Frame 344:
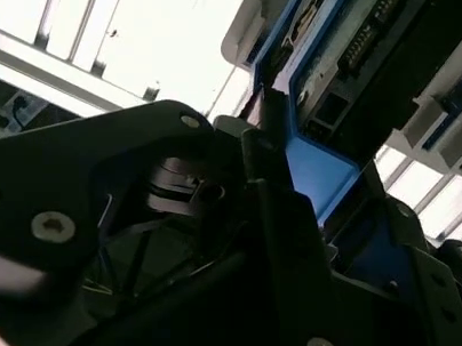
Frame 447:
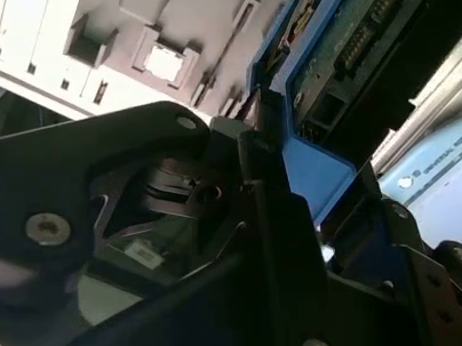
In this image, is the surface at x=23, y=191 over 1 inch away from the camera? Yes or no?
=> yes
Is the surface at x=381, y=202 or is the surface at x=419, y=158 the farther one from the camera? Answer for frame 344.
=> the surface at x=419, y=158
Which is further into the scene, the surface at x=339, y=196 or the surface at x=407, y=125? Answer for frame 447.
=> the surface at x=407, y=125
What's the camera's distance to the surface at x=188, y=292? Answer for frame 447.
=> approximately 3.0 inches
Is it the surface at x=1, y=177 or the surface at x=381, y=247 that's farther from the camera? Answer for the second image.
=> the surface at x=381, y=247
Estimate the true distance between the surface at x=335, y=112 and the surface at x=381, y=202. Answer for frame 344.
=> approximately 1.1 inches
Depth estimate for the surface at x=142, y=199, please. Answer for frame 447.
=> approximately 4.3 inches
